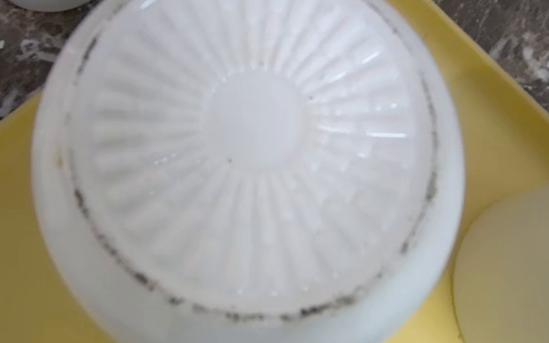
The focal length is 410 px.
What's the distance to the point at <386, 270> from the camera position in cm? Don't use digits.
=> Eight centimetres.
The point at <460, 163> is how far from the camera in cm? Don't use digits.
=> Nine centimetres.
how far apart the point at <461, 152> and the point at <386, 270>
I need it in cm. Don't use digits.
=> Three centimetres.
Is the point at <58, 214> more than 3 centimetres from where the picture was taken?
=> Yep.
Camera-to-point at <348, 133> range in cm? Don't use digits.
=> Eight centimetres.
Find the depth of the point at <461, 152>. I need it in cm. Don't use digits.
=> Nine centimetres.
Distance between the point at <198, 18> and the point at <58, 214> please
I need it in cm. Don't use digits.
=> Five centimetres.
